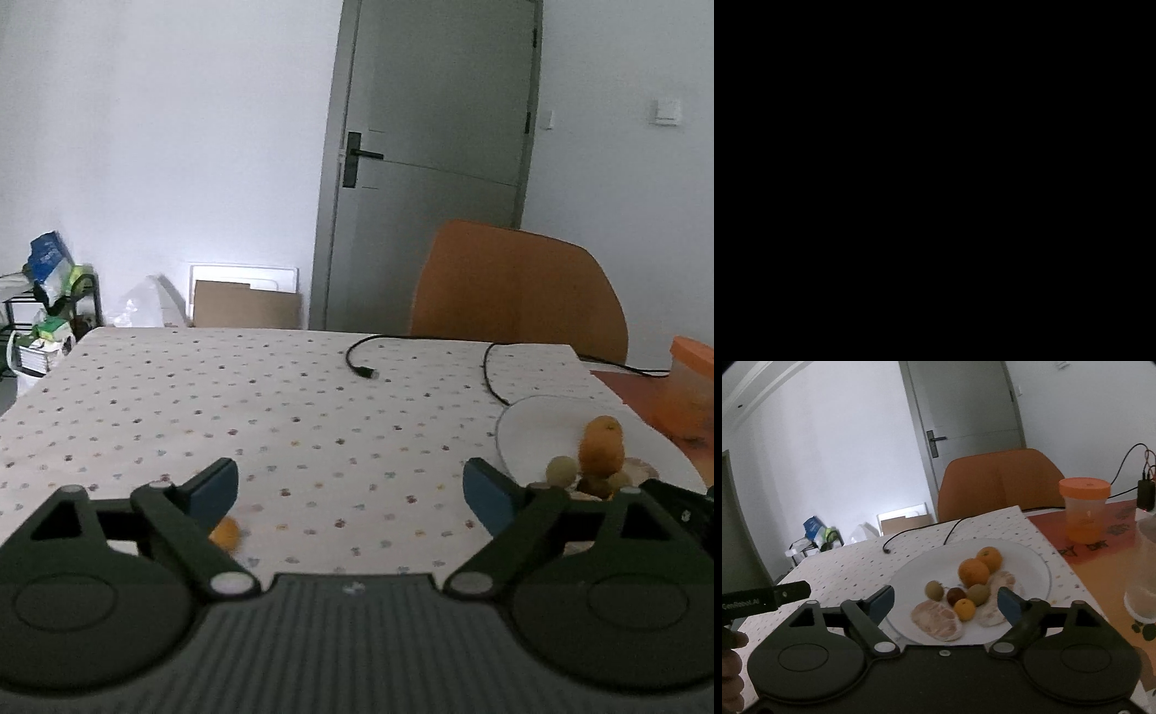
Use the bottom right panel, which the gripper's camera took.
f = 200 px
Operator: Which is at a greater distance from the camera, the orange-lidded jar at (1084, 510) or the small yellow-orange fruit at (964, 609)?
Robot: The orange-lidded jar.
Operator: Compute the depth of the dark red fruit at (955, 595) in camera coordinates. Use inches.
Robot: 9.2 in.
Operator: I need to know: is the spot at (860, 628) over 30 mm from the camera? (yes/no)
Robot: Yes.
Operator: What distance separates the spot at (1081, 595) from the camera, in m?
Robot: 0.197 m.
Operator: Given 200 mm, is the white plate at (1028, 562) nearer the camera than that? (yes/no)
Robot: No.
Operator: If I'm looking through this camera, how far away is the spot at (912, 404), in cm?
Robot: 134.3 cm.
